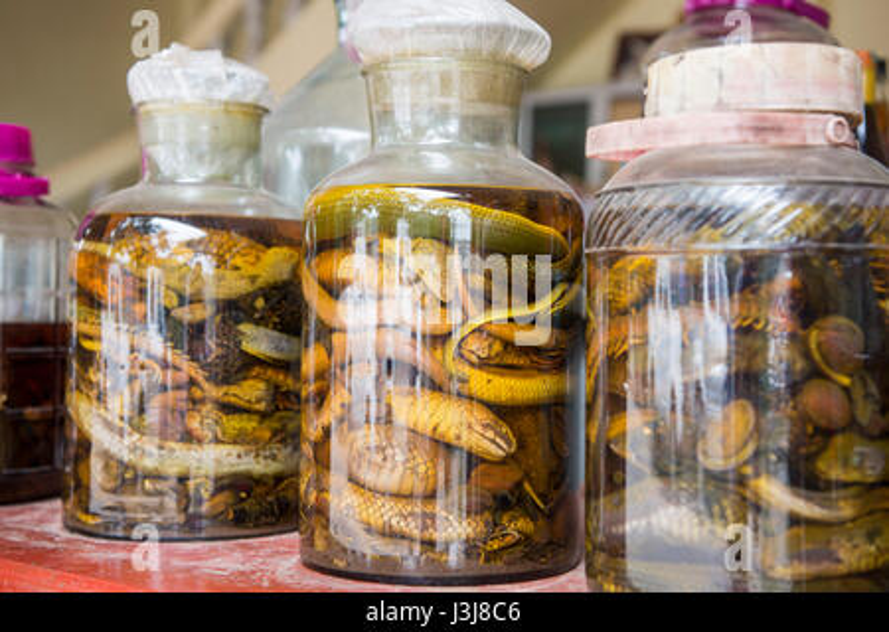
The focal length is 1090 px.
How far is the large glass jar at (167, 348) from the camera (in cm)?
68.5
